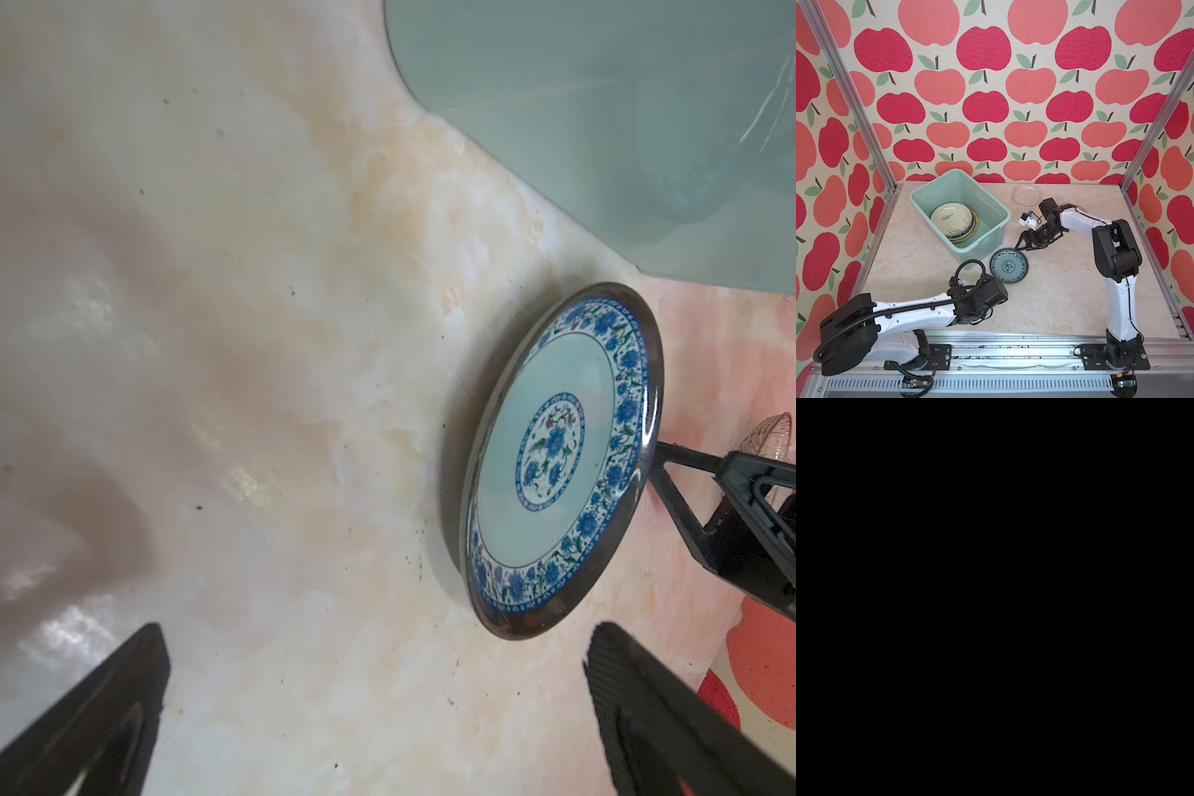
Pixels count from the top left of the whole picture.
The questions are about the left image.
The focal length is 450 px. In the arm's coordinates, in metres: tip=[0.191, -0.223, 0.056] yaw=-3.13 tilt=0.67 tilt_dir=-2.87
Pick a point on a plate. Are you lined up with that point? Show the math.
Plate: pixel (560, 462)
Going straight down, the gripper lands at: (276, 535)
Error right in the image: about 0.144 m
Error up in the image: about -0.020 m, after correcting for the viewing angle (in raw pixels, the point is above the landing spot)
Image right, in the arm's axes = (cos(yaw), sin(yaw)) = (cos(-3.13), sin(-3.13)) = (-1.000, -0.012)
Image up, in the arm's axes = (-sin(yaw), cos(yaw)) = (0.012, -1.000)
Move = error right * image right + error up * image up = 0.144 * (-1.000, -0.012) + (-0.020) * (0.012, -1.000) = (-0.144, 0.018) m
Goal = tip + move = (0.191, -0.223) + (-0.144, 0.018) = (0.047, -0.205) m
Length of the move = sqrt((-0.144)^2 + 0.018^2) = 0.145 m
Lined up (within 0.02 m)? 0.145 >= 0.02, so no
